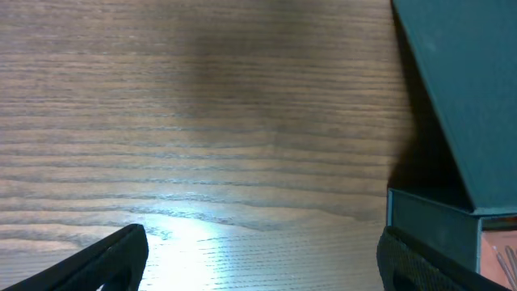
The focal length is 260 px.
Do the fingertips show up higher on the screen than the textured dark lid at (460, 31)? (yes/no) No.
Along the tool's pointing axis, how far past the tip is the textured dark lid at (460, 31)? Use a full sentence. Counting only the direction the gripper points, the textured dark lid at (460, 31) is ahead of the jaw tips by 15.7 cm.
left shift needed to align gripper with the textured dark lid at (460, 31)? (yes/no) no
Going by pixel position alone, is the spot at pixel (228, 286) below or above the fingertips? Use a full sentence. The spot at pixel (228, 286) appears below the fingertips in the image.
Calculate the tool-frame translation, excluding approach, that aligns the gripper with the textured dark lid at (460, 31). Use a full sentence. Aligning the claw with the textured dark lid at (460, 31) in the gripper's frame takes 16.1 cm to the right and 6.3 cm up.
